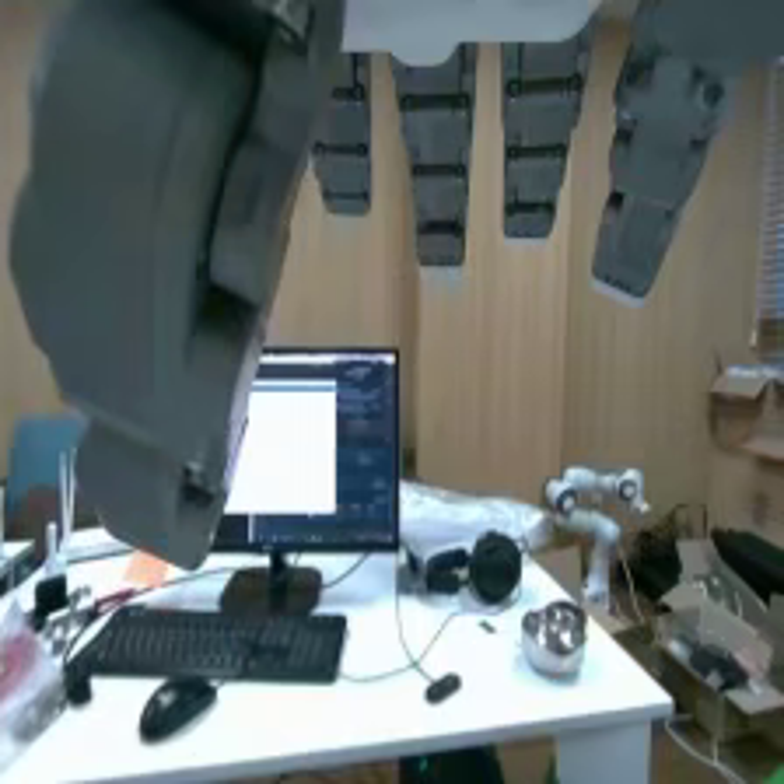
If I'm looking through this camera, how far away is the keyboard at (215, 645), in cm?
83.0 cm
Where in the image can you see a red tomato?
no red tomato visible
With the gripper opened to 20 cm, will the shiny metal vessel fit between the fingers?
yes
